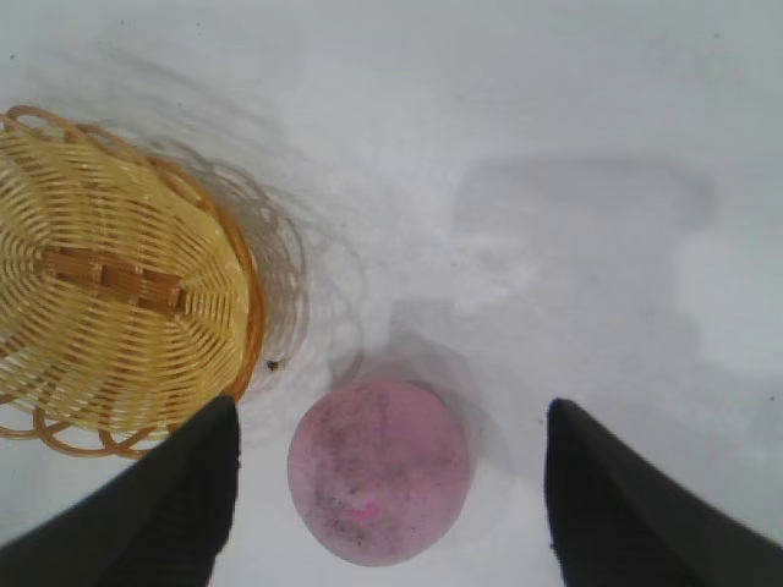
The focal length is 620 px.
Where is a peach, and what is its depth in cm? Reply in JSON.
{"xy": [381, 471], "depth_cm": 19.7}
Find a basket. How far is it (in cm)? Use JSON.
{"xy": [115, 318], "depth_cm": 26.2}
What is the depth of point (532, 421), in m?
0.23
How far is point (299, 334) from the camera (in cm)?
25.1
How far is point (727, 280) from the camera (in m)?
0.21
